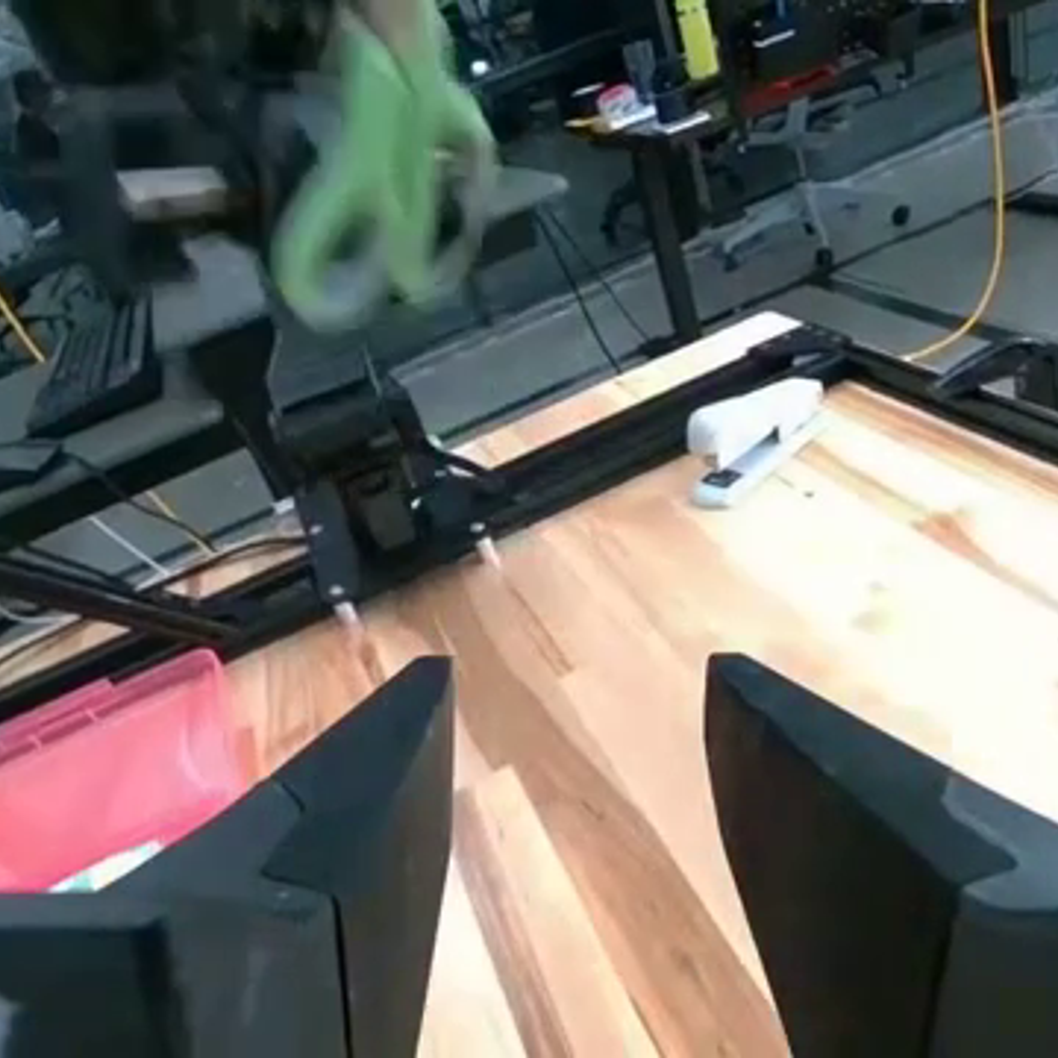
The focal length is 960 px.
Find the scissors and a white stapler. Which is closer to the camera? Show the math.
Scissors: pixel (368, 204), depth ≈ 32.3 cm
White stapler: pixel (753, 427), depth ≈ 65.1 cm
Comparison: 32.3 < 65.1
Closer to the camera: scissors
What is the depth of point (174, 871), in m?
0.060
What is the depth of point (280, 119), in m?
0.319
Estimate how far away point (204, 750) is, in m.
0.570
